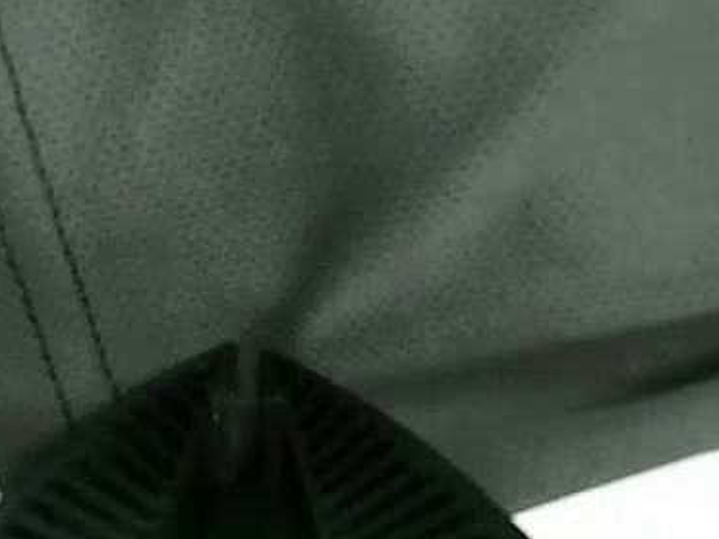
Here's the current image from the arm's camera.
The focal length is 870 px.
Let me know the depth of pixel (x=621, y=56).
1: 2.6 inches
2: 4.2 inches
2
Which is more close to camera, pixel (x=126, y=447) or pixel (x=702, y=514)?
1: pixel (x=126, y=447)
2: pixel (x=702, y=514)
1
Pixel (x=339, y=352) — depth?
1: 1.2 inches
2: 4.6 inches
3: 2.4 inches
2
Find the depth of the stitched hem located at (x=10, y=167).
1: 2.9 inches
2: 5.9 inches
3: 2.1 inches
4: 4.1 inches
4
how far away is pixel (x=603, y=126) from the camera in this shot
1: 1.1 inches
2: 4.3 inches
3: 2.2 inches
2
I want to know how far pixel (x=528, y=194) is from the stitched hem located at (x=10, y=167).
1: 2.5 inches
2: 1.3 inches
1
